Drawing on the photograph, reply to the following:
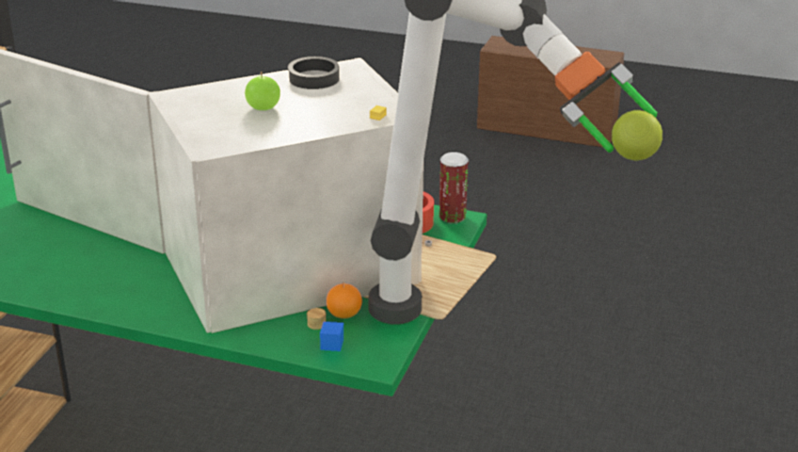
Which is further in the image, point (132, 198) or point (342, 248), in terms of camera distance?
point (132, 198)

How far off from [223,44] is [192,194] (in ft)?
12.560

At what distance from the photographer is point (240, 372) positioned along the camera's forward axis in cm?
349.5

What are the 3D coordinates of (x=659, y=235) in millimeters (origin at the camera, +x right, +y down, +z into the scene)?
(895, 34, 4169)

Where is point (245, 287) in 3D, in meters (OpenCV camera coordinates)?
(-0.259, 0.104, 2.039)

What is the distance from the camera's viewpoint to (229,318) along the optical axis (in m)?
2.056

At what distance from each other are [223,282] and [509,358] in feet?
5.539

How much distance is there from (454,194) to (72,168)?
2.395ft

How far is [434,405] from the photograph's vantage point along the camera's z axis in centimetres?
337.0

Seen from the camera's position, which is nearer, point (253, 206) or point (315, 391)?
point (253, 206)

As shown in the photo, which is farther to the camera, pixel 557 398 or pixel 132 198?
pixel 557 398

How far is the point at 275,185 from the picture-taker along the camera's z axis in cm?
196.9

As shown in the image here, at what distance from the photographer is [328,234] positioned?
2058mm

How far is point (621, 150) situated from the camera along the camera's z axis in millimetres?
1848

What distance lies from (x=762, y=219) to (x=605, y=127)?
74.0 centimetres

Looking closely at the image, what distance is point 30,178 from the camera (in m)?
2.385

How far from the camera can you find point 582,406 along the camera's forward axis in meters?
3.370
